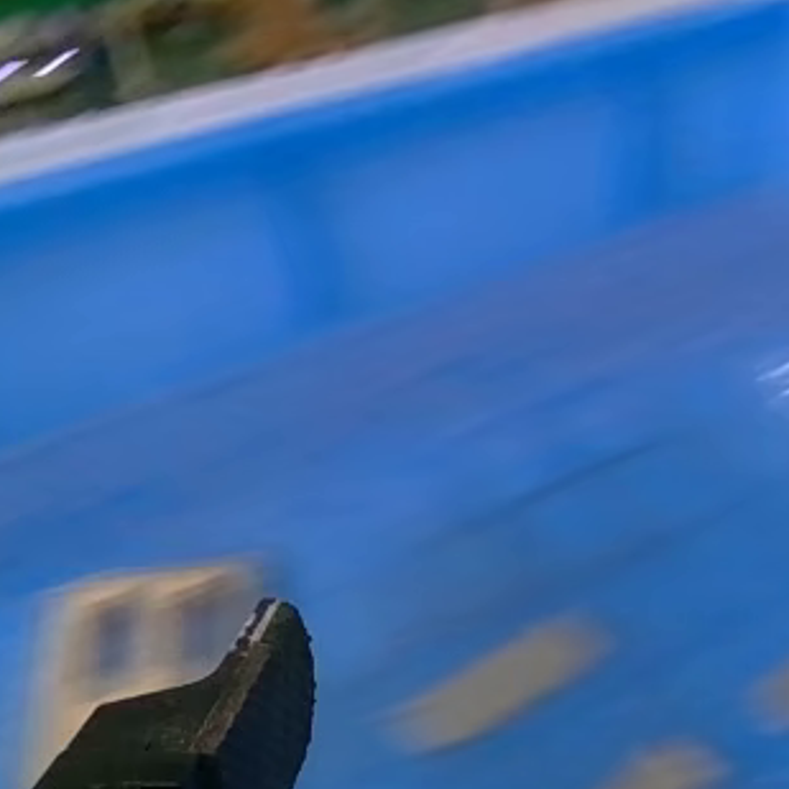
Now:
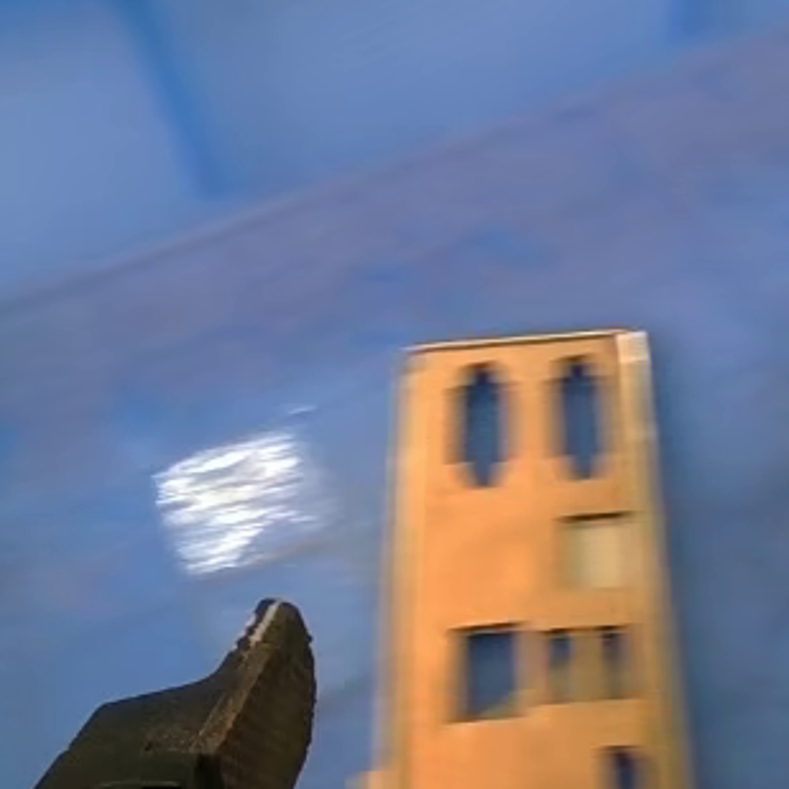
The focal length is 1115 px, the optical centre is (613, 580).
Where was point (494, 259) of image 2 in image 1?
[141, 509]
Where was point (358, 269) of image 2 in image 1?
[20, 522]
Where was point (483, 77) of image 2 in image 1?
[134, 365]
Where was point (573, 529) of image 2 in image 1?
hidden
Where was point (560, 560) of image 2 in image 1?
hidden
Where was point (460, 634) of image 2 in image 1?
out of view
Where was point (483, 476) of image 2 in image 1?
[120, 686]
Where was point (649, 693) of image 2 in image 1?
out of view
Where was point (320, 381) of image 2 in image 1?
out of view
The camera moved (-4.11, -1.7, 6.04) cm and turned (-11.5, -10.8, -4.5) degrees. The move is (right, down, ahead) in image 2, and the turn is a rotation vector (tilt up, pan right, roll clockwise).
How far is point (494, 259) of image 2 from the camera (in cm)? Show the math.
Same point in image 1: (141, 509)
Lens distortion: small
With the camera's turn undone = (141, 509) rotated by (11.5, 10.8, 4.5) degrees = (377, 261)
Shift in x = 377 - 494 = -117 px
Pixels from centre = 377 - 613 = -236 px
Depth = (focal length * move right - pixels from centre * move ahead) / shift = (1115 * (-4.11) - (-236) * 6.04) / (-117) = (-4582.65 - (-1425.44)) / (-117) = -3157.21 / (-117) = 27.0 cm
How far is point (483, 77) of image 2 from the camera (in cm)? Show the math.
Same point in image 1: (134, 365)
Lens distortion: small
With the camera's turn undone = (134, 365) rotated by (11.5, 10.8, 4.5) degrees = (372, 111)
Shift in x = 372 - 483 = -111 px
Pixels from centre = 372 - 613 = -241 px
Depth = (focal length * move right - pixels from centre * move ahead) / shift = (1115 * (-4.11) - (-241) * 6.04) / (-111) = (-4582.65 - (-1455.64)) / (-111) = -3127.01 / (-111) = 28.2 cm
